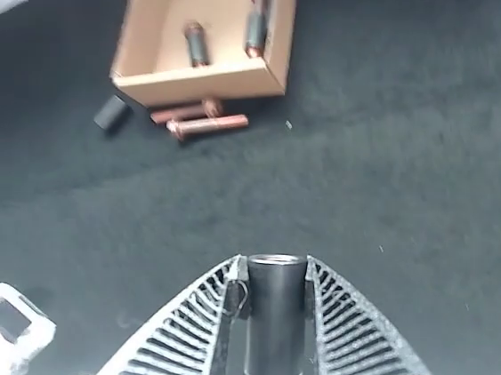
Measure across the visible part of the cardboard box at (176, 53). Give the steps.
Physical span ≈ 16.5 cm
Opposite edges: (116, 53), (289, 53)
Span in pixels = 289 - 116 = 173 px
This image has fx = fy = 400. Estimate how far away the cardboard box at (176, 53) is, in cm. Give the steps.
Distance = focal length × physical span / span in pixels = 400 × 16.5 / 173 = 38.2 cm
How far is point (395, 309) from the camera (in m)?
0.272
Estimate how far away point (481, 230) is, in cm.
26.6
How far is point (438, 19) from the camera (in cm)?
32.4
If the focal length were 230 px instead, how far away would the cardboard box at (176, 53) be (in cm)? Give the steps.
Distance = focal length × physical span / span in pixels = 230 × 16.5 / 173 = 21.9 cm
